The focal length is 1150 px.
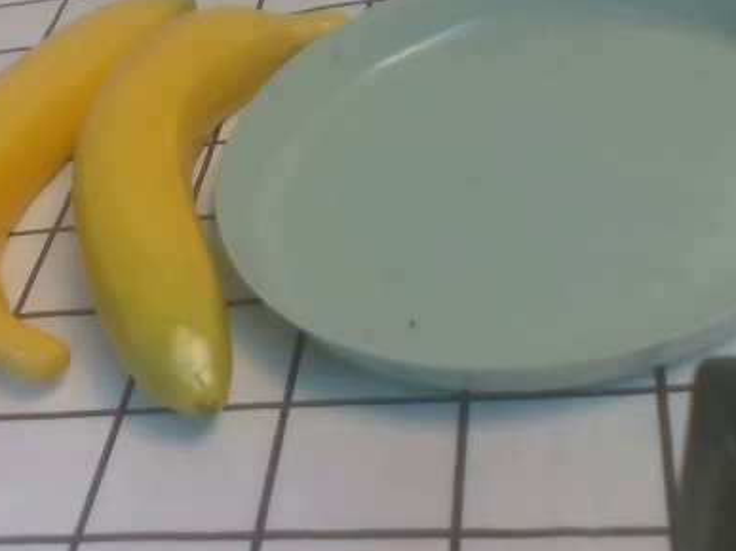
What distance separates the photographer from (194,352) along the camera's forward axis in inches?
11.03

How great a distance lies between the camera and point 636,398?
0.269m

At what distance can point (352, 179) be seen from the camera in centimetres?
34.9

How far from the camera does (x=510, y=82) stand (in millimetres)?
362

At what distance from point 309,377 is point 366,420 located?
0.86 inches

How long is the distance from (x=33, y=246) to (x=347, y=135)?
10.5 centimetres

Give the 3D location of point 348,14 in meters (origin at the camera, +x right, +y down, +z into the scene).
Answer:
(-0.007, -0.091, 0.400)

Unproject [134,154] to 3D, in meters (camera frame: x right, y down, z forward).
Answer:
(-0.067, -0.035, 0.329)

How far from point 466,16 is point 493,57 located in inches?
0.87

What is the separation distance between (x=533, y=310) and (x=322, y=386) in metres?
0.057

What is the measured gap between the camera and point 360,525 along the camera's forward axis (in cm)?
26.4

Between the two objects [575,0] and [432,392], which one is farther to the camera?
[575,0]

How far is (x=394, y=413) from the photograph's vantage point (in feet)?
0.930

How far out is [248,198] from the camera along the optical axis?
1.102 ft

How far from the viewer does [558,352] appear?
0.916ft

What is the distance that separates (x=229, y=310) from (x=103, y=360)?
37 mm

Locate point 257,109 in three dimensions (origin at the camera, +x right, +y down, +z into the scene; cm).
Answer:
(-3.5, -5.2, 36.0)

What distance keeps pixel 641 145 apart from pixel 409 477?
123 millimetres

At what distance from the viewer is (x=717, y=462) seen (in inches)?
4.30

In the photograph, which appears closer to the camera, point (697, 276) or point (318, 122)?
point (697, 276)
